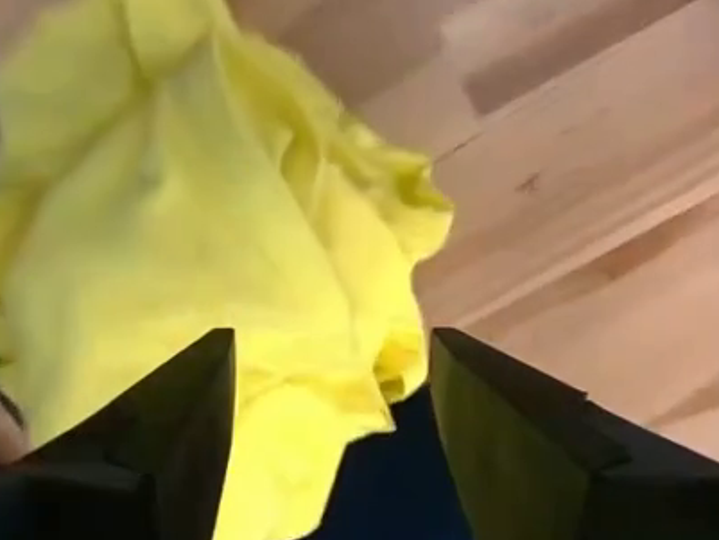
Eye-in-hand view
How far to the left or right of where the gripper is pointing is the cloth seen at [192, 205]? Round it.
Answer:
left by 4 centimeters
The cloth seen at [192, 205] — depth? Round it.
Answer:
17 centimeters
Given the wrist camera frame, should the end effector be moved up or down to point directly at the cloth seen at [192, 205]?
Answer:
up
